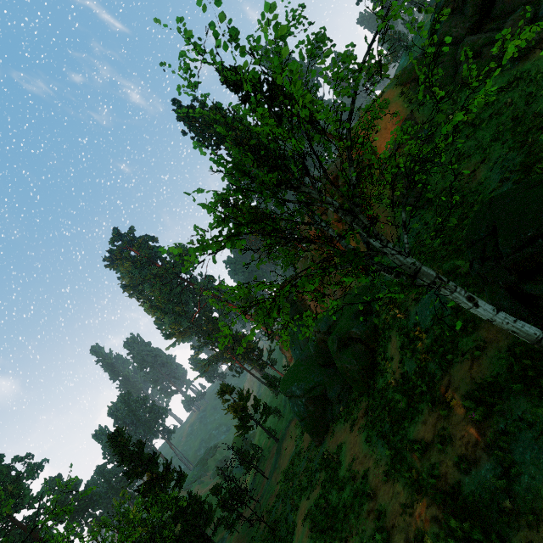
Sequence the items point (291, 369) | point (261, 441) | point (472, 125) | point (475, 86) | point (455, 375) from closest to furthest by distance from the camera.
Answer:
point (475, 86) → point (455, 375) → point (472, 125) → point (291, 369) → point (261, 441)

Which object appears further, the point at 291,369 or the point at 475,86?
the point at 291,369

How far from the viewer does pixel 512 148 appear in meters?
12.4

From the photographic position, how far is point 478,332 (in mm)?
9062

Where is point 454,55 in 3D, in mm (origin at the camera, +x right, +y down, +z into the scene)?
(11164, -13185, 16578)

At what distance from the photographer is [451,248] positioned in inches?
499

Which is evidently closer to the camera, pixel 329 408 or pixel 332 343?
pixel 332 343

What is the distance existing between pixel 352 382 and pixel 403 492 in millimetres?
8536

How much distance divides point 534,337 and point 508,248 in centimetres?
229

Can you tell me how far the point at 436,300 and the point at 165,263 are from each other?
81.6m

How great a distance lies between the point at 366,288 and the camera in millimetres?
22297

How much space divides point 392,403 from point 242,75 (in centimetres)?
1477

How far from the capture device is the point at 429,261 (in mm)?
13953

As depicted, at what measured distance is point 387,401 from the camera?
14.1 m

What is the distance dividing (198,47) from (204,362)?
79608mm

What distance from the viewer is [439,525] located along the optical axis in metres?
7.52

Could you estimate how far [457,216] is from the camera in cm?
1373

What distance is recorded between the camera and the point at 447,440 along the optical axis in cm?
866

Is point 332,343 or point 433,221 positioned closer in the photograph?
point 433,221

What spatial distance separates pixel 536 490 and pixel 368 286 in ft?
54.2

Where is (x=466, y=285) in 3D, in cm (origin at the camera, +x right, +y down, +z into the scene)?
(760, 55, 1059)

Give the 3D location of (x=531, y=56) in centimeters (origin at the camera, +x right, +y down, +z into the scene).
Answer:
(1231, -1018, 1285)

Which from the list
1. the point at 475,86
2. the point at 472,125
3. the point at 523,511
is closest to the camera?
the point at 475,86
